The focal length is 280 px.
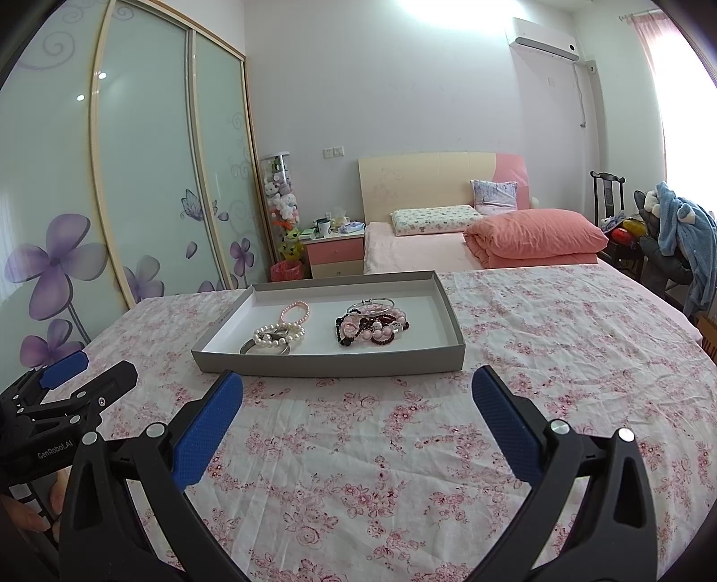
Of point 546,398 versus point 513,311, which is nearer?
point 546,398

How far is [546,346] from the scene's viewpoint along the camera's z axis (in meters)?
0.275

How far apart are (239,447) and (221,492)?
0.051 meters

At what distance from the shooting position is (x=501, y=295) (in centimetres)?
40.3

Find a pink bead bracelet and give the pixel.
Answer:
(296, 312)

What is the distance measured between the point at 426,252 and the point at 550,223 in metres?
0.719

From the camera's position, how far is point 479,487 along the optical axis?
15.1 centimetres

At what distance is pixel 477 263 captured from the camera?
1.311 m

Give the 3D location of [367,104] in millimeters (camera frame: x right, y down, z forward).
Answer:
(80, -1540, 1913)

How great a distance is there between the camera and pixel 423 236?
5.873 ft

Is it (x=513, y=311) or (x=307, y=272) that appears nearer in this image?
(x=513, y=311)

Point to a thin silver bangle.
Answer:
(367, 301)

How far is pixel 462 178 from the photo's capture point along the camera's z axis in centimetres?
204.5

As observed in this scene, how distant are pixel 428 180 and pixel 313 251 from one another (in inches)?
42.82

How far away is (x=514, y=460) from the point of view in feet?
0.207

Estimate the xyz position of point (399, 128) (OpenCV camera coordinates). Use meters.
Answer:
(0.343, -1.339, 1.988)

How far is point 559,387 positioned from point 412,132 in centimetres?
228.7

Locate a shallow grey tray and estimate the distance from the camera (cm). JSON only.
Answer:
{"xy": [332, 365], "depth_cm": 27.8}

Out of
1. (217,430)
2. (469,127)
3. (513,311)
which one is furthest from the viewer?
(469,127)

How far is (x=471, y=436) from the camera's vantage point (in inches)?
7.71
